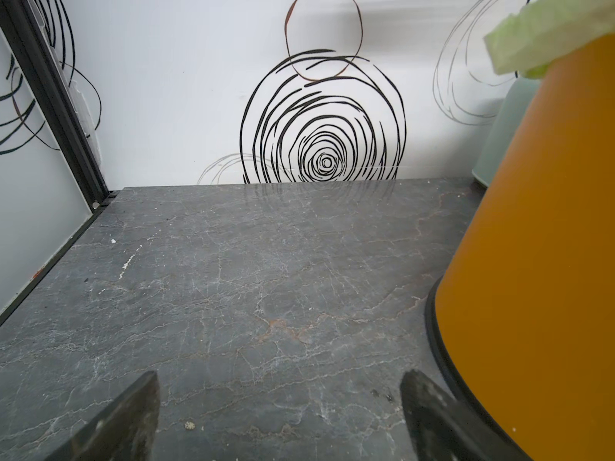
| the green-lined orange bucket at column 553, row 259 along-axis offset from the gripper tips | 51 mm. |
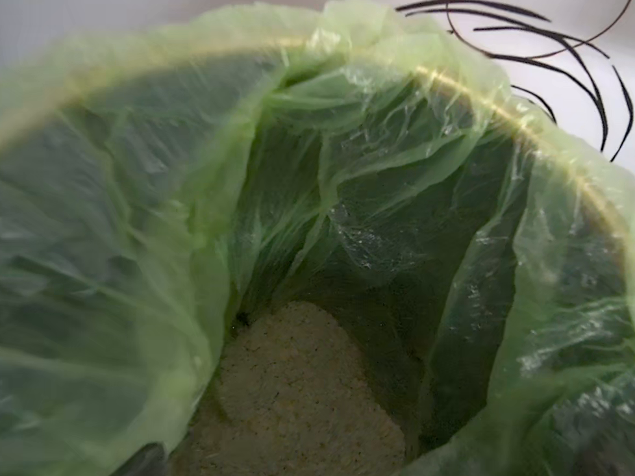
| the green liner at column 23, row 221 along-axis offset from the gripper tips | 34 mm. |
